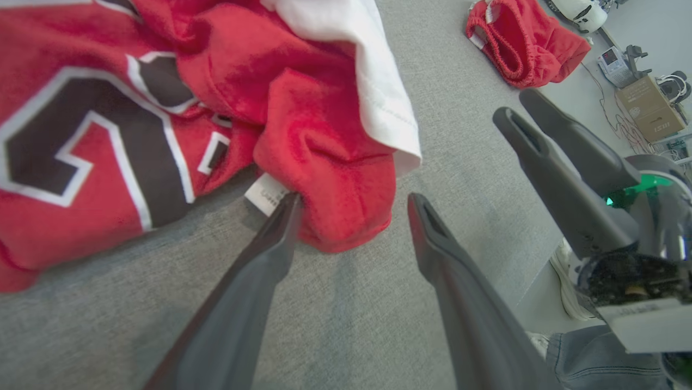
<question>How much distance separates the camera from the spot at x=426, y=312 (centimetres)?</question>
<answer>That's 17 cm.</answer>
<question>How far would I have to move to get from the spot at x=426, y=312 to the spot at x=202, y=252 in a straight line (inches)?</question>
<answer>Approximately 5 in.</answer>
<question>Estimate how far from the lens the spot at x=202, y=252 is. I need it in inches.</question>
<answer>Roughly 5 in.</answer>
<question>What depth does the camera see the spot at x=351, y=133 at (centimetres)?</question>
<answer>That's 12 cm.</answer>
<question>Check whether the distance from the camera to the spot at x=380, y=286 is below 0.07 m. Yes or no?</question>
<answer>No</answer>
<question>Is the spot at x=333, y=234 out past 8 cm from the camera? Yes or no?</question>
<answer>Yes</answer>
